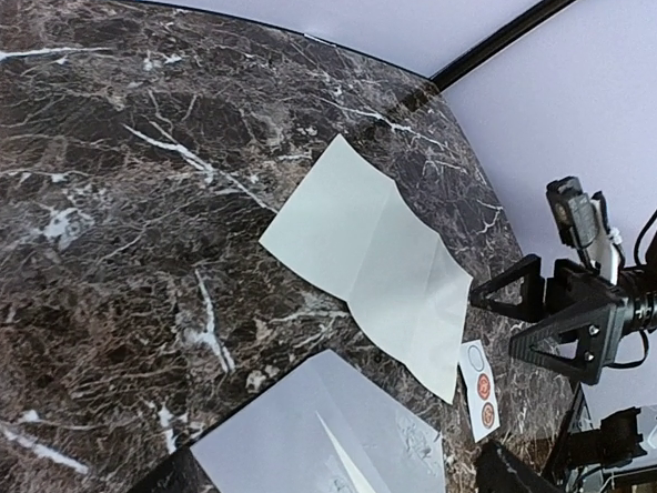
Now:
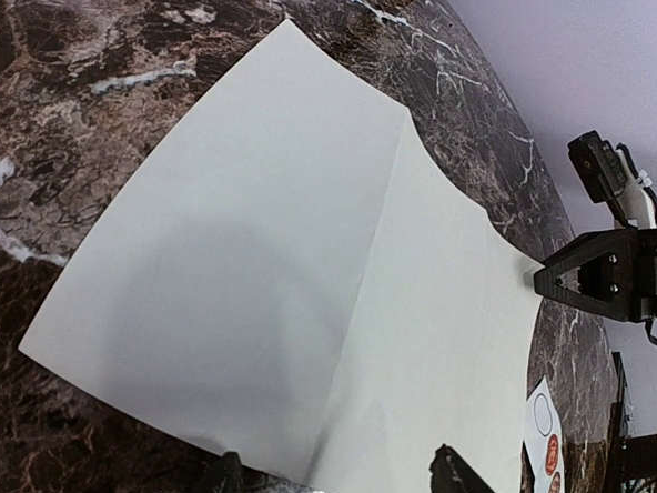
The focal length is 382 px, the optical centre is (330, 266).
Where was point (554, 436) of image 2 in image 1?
[485, 375]
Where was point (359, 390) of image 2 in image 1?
[365, 284]
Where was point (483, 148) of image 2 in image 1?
[450, 207]
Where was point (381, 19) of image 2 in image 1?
[394, 129]
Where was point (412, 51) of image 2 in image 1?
[410, 148]
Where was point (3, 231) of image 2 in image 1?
[257, 197]
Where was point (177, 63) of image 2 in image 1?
[305, 153]
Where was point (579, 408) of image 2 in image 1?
[517, 381]
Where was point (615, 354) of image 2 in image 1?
hidden
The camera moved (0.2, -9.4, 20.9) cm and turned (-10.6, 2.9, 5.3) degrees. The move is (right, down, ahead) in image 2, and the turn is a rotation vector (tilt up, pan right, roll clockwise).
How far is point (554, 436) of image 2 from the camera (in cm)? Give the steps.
Match in image 1: (485, 375)
Lens distortion: too large to triangulate
Depth by eye ≈ 23.6 cm
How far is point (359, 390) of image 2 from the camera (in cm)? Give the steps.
Match in image 1: (365, 284)
Lens distortion: small
With the camera's turn undone = (365, 284) rotated by (10.6, -2.9, -5.3) degrees = (344, 211)
Parallax in y = 211 − 390 = -179 px
Pixels from centre = 211 − 266 = -55 px
Depth = (focal length × move down − pixels from centre × move ahead) / parallax = (382 × (-9.4) − (-55) × 20.9) / (-179) = (-3590.8 − (-1149.5)) / (-179) = -2441.3 / (-179) = 13.6 cm
